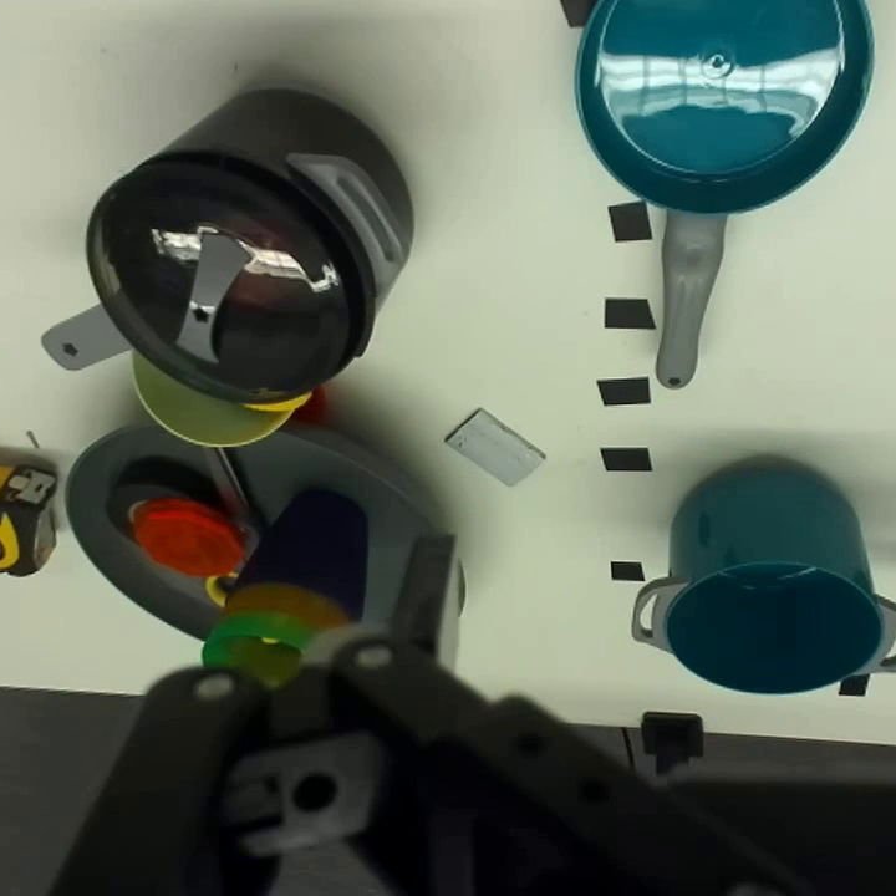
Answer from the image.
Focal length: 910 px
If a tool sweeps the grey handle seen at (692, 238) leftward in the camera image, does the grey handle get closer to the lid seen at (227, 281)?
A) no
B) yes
B
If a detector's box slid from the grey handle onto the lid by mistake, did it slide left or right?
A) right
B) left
B
